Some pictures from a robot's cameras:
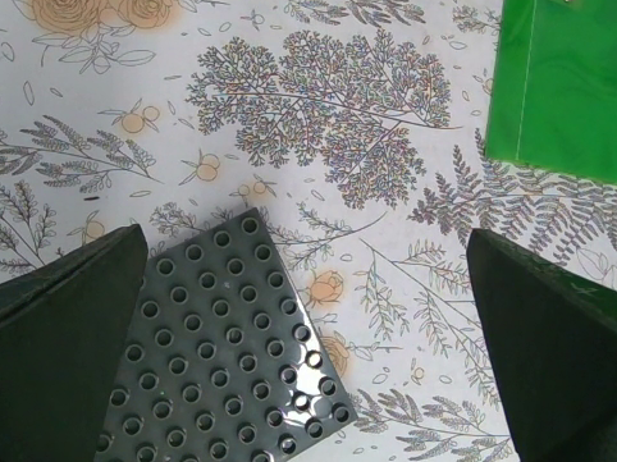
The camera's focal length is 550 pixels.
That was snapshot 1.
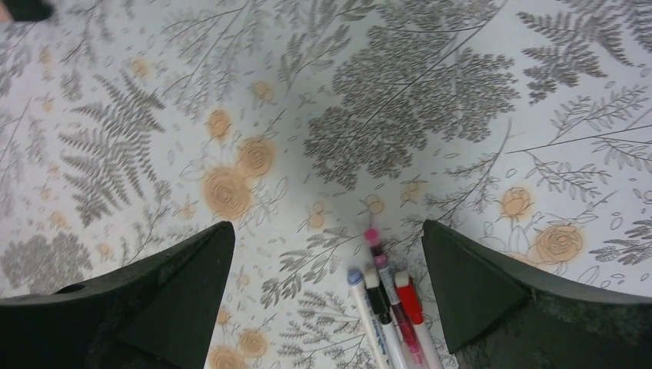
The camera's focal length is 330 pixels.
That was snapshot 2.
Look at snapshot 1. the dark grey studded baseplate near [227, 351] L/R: left
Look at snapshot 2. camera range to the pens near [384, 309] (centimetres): 24.9
